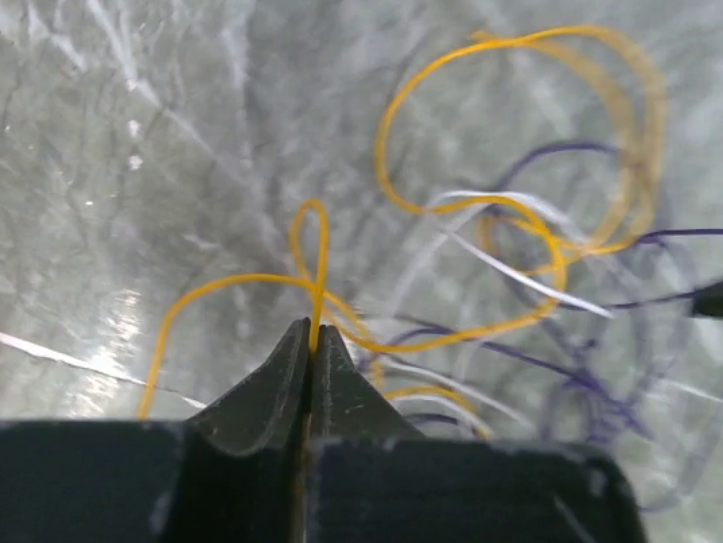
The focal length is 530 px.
Checking the spot at (634, 136) against the spot at (4, 14), the one with less depth is the spot at (4, 14).
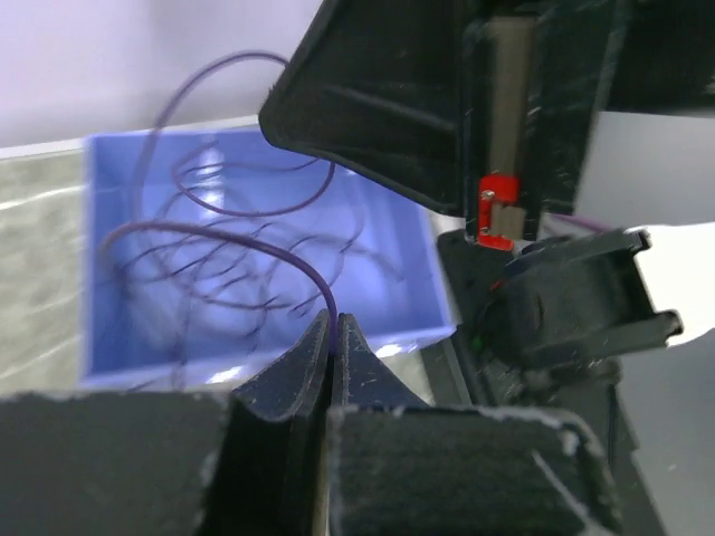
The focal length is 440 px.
Checking the spot at (358, 98) against the spot at (26, 48), the one with less depth is the spot at (358, 98).
